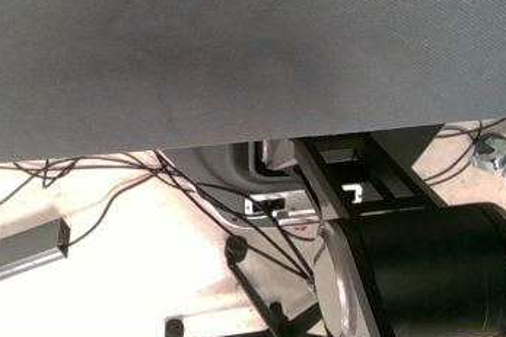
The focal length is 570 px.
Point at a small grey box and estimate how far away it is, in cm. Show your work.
Position in the image: (18, 253)
Edge pixels: (20, 231), (33, 267)
Size in the image = sqrt((33 - 20)^2 + (267 - 231)^2) = 38 px
True size: about 9.8 cm
Depth = focal length * true size / size in the image = 570 * 9.8 / 38 = 147.0 cm
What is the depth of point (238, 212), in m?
0.961
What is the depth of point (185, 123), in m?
0.215
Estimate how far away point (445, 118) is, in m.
0.226
